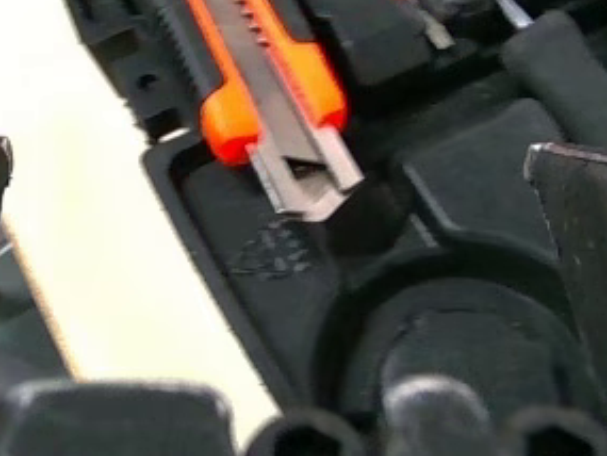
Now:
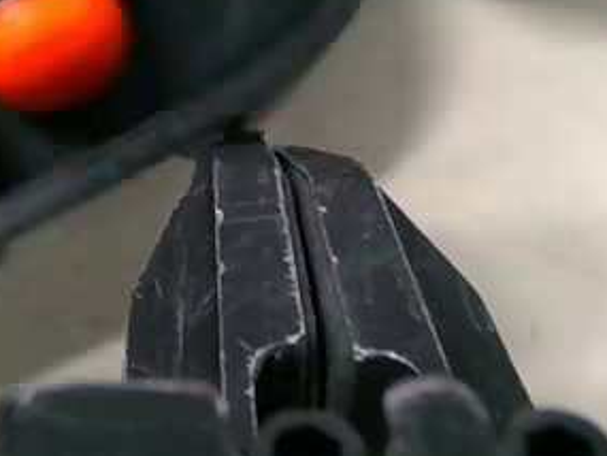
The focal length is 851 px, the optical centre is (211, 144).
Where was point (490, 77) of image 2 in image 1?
out of view
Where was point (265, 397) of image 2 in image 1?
on the gripper
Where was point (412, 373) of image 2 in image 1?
on the gripper
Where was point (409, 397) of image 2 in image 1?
on the gripper
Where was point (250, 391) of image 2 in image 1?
on the gripper
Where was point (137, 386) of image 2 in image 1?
on the gripper
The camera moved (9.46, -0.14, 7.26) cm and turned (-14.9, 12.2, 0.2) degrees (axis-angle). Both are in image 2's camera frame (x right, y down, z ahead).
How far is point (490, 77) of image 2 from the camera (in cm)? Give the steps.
Same point in image 1: out of view, so can't triangulate
Estimated depth ≈ 12.4 cm
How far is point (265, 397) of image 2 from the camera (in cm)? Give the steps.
Same point in image 1: it moves with the camera, so can't triangulate
Estimated depth ≈ 6.8 cm
